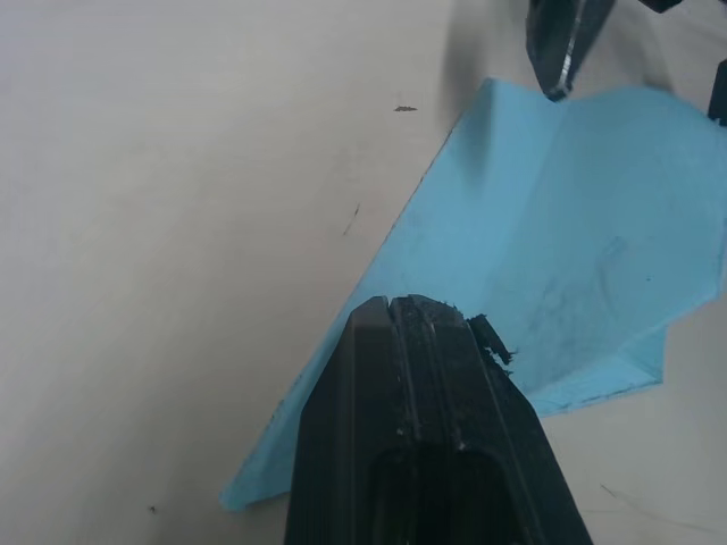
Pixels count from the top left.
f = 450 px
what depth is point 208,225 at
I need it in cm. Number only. 11.5
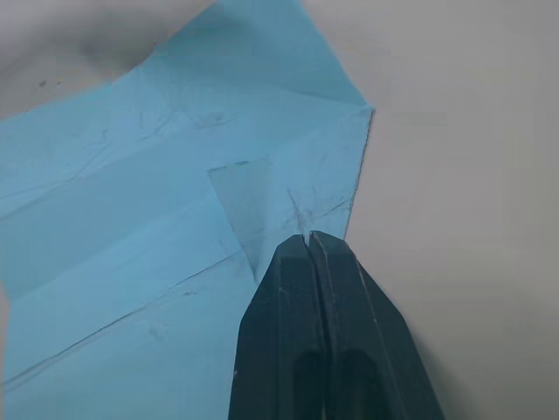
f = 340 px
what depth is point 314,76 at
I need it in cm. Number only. 13.6
